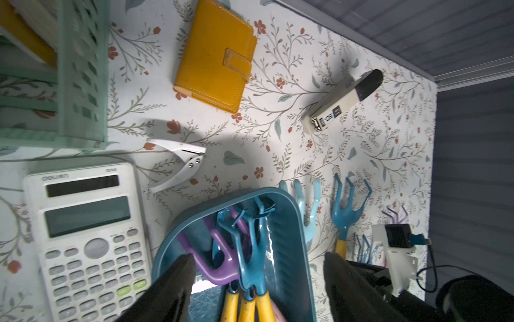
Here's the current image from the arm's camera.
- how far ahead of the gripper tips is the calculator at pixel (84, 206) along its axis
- Estimated 6.6 cm.
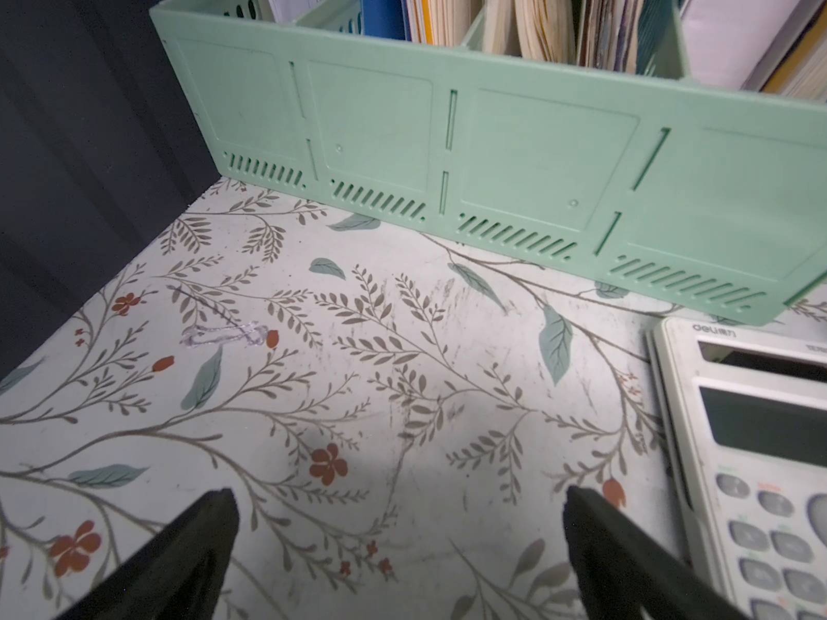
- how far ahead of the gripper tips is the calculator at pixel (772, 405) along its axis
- Estimated 3.9 cm.
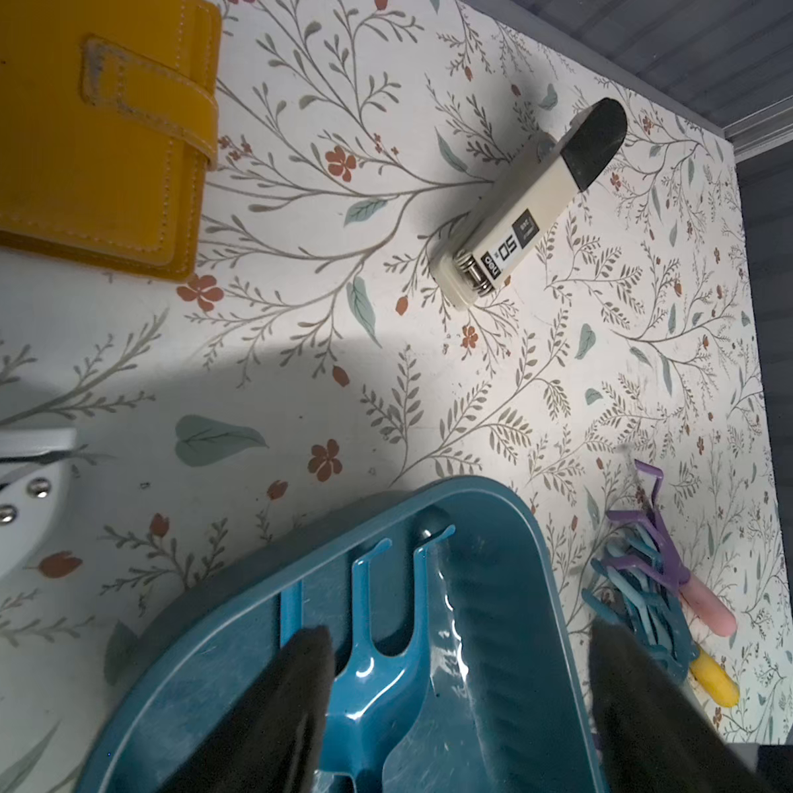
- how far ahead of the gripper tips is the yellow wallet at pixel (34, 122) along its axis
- Estimated 8.4 cm.
